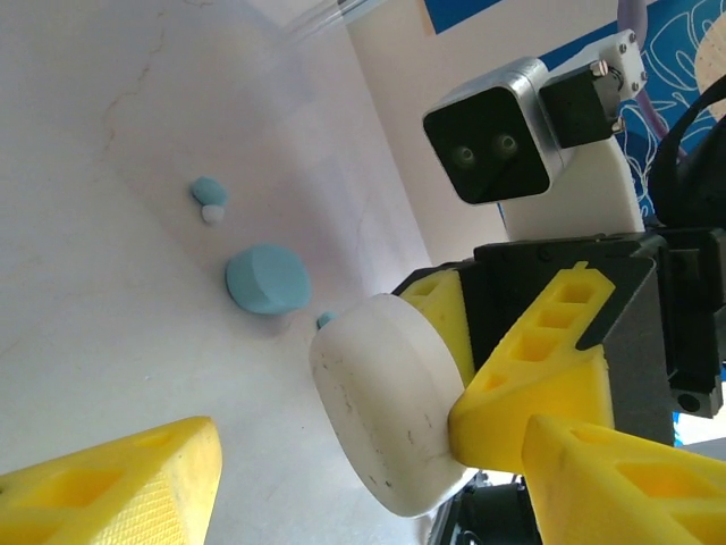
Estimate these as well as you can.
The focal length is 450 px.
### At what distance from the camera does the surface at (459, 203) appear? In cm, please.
77.1

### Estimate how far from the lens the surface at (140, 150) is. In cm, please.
23.6

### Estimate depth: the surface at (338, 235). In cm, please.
43.5

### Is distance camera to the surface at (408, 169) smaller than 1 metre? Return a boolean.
True

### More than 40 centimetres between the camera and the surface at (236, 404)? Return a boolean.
False

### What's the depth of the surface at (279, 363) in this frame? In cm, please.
28.6

